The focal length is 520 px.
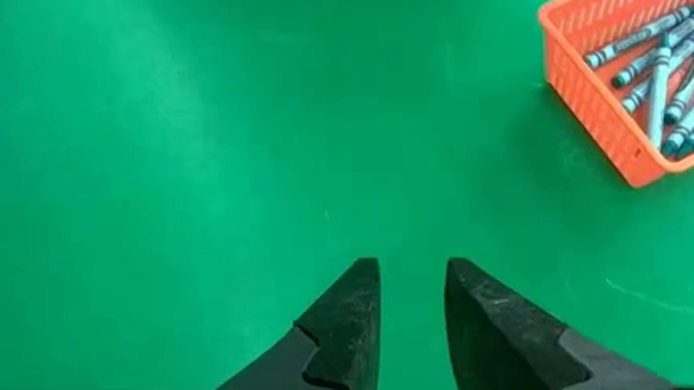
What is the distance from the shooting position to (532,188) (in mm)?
295

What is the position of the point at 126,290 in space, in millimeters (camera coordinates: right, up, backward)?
(-126, -55, -303)

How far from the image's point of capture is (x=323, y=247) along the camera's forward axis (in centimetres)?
29.8

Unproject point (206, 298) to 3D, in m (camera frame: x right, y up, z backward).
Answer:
(-0.079, -0.058, -0.295)

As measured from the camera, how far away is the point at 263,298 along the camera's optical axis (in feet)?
0.953

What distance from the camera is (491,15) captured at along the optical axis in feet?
1.141

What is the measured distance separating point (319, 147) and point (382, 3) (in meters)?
0.119

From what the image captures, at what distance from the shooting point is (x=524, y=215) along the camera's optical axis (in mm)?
290

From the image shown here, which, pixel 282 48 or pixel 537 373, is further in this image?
pixel 282 48

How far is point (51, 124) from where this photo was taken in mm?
358

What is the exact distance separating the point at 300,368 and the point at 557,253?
24.7 centimetres

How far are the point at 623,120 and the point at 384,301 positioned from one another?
15.2 cm

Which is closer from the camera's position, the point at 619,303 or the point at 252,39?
the point at 619,303

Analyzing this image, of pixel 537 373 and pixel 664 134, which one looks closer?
pixel 537 373

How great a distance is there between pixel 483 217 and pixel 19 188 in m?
0.292

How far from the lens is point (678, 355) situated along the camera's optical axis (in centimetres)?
25.0

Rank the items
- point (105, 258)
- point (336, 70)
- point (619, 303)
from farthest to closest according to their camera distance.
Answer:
point (336, 70), point (105, 258), point (619, 303)

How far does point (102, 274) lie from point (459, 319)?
27.0cm

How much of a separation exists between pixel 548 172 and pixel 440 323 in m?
0.109

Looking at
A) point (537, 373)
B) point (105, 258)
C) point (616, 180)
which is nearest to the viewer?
point (537, 373)

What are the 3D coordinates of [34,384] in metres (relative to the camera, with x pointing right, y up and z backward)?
(-0.171, -0.104, -0.288)

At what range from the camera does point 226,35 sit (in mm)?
370

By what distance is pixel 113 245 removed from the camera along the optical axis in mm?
316
